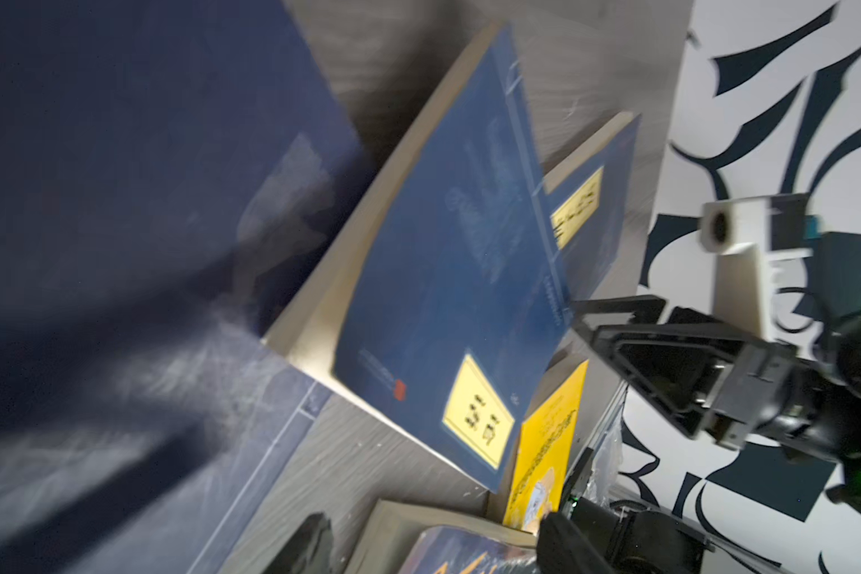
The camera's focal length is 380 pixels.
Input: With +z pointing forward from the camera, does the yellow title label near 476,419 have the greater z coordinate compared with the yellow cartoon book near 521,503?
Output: no
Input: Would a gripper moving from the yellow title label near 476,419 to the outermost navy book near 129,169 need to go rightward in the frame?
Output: no
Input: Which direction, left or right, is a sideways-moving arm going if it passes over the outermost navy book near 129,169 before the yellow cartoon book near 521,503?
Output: right
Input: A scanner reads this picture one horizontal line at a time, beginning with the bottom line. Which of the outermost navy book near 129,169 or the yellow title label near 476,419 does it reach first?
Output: the yellow title label
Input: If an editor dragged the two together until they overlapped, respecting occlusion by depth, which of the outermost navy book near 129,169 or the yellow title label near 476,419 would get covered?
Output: the yellow title label
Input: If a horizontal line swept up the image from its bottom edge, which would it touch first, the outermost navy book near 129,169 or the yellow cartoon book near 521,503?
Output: the yellow cartoon book
